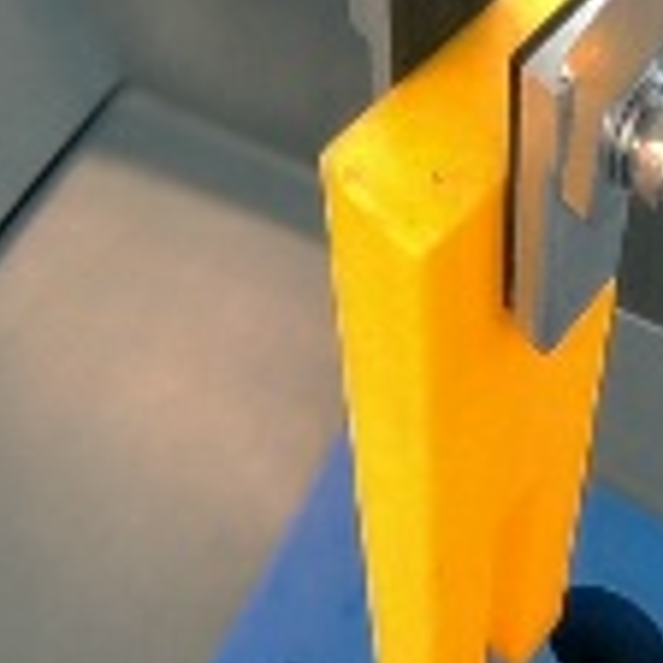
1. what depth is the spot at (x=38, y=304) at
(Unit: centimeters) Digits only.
48.0
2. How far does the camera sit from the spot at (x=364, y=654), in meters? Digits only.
0.315
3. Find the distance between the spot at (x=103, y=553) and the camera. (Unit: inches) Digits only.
15.9
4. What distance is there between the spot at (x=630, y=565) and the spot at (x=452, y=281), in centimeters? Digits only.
22.4
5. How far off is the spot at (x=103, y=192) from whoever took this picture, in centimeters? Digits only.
51.7
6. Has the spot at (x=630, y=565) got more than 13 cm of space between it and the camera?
Yes
